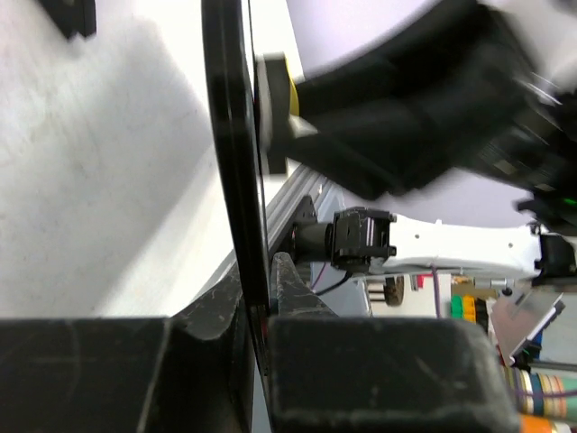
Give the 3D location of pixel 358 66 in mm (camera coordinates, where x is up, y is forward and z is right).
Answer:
(87, 199, 43)

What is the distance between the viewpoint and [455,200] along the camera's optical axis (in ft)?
2.41

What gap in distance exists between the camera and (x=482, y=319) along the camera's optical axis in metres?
2.67

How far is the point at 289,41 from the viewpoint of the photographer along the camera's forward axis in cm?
58.8

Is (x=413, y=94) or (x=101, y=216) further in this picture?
(x=101, y=216)

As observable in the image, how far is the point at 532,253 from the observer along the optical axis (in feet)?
1.51

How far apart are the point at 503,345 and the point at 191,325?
921mm

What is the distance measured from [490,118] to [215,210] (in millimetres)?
284

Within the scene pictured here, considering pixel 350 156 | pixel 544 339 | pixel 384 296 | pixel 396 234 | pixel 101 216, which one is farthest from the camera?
pixel 544 339

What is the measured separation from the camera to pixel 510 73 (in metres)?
0.15

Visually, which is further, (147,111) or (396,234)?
(396,234)

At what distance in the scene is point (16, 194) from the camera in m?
0.21

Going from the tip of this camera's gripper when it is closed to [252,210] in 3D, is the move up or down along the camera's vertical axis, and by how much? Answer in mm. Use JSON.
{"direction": "up", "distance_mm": 19}

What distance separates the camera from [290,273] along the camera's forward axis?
114 mm

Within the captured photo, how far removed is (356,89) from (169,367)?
20.1 cm

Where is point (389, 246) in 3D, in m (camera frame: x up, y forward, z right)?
(-0.035, 0.466, 0.142)

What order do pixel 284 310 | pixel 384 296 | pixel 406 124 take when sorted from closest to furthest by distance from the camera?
pixel 284 310 < pixel 406 124 < pixel 384 296

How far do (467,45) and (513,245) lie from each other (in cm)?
37.1

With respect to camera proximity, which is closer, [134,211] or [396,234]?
[134,211]

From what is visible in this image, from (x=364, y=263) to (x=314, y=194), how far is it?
0.720 feet

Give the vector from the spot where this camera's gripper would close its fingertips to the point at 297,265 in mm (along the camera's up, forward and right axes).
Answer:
(-56, 417, 30)

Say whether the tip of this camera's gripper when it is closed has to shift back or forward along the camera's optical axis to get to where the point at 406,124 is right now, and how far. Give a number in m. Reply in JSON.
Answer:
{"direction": "forward", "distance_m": 0.026}

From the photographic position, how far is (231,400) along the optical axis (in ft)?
0.22

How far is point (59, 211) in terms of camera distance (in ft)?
0.76

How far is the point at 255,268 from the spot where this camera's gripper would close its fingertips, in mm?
71

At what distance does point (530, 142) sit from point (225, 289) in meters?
0.20

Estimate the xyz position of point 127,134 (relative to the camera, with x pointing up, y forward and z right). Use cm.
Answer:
(6.9, 28.5, -12.5)
